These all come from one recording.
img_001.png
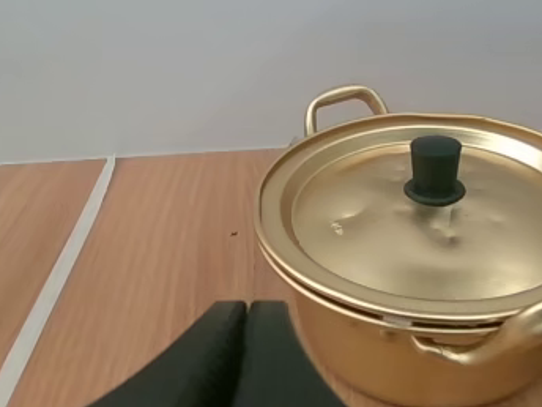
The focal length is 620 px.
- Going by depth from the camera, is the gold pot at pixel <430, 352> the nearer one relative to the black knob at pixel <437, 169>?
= Yes
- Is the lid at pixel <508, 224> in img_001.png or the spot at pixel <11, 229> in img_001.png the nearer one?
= lid at pixel <508, 224> in img_001.png
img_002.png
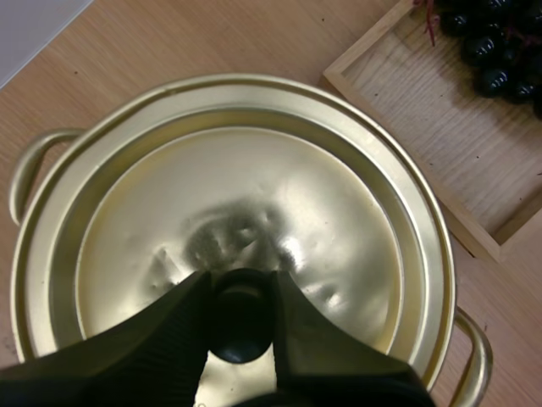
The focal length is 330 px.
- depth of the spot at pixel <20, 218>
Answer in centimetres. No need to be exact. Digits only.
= 13
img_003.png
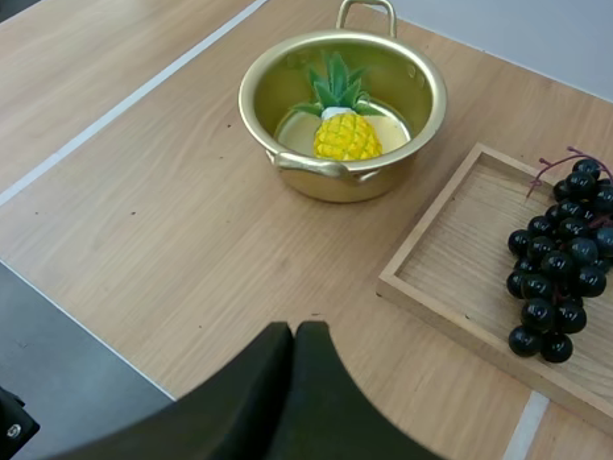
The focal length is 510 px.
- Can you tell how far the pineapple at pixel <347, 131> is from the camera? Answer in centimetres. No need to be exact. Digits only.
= 40
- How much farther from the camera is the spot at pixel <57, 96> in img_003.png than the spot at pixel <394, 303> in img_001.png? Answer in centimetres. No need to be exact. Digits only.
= 30
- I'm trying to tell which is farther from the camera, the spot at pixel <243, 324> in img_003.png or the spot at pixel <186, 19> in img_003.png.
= spot at pixel <186, 19> in img_003.png
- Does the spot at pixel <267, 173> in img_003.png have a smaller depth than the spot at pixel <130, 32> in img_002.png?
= No
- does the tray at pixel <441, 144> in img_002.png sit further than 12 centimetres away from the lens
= Yes
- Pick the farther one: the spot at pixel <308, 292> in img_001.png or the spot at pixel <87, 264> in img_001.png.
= spot at pixel <87, 264> in img_001.png
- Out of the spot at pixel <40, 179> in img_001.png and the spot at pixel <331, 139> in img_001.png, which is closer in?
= spot at pixel <331, 139> in img_001.png
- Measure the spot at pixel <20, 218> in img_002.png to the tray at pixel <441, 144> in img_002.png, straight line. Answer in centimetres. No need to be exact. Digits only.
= 23
